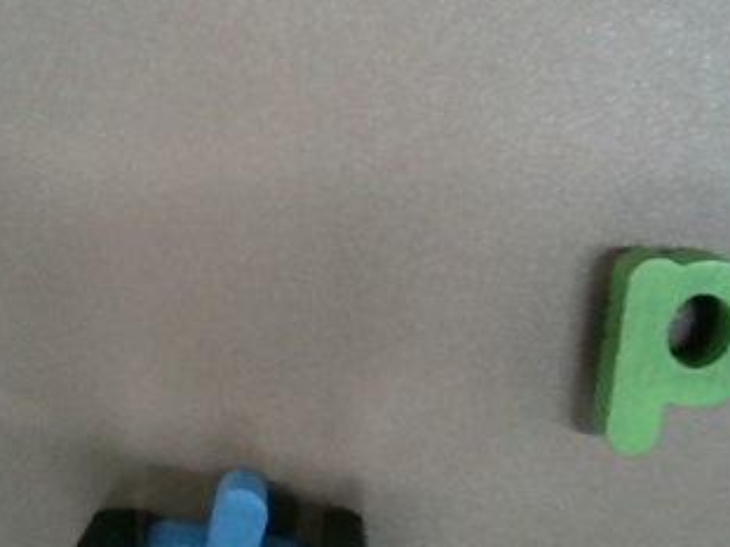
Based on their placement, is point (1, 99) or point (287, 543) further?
point (287, 543)

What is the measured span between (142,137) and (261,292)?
31 millimetres

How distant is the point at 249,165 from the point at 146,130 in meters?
0.017

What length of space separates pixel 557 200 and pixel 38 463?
9.6 cm

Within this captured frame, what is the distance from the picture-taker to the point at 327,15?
0.136 meters

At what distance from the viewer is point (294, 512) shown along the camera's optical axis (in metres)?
0.156

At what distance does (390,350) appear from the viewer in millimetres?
150

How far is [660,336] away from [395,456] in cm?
4.7

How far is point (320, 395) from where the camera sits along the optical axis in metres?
0.151

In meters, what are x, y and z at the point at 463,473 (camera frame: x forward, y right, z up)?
(0.157, 0.016, -0.034)

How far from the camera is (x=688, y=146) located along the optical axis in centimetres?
14.6

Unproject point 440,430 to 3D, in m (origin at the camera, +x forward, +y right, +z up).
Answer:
(0.154, 0.012, -0.026)

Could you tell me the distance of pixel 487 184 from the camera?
0.475 feet

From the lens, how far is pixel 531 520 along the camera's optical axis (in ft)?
0.525

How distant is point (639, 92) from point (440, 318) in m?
0.047

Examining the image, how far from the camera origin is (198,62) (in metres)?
0.136

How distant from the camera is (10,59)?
13.3cm

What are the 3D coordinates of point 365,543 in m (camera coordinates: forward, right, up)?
(0.150, 0.000, -0.044)
